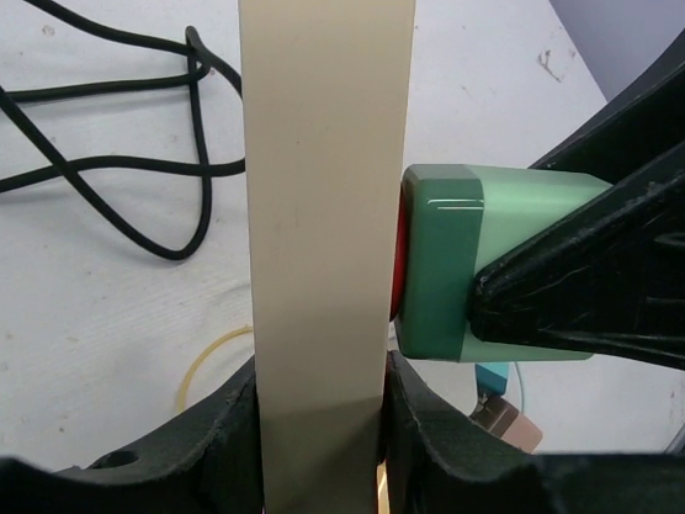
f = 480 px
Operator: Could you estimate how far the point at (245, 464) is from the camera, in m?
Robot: 0.097
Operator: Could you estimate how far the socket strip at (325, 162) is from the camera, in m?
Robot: 0.086
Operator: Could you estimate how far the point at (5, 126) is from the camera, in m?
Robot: 0.300
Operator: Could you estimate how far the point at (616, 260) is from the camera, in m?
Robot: 0.088
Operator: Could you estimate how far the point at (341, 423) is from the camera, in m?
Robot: 0.106
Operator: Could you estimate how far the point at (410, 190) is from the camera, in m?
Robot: 0.096
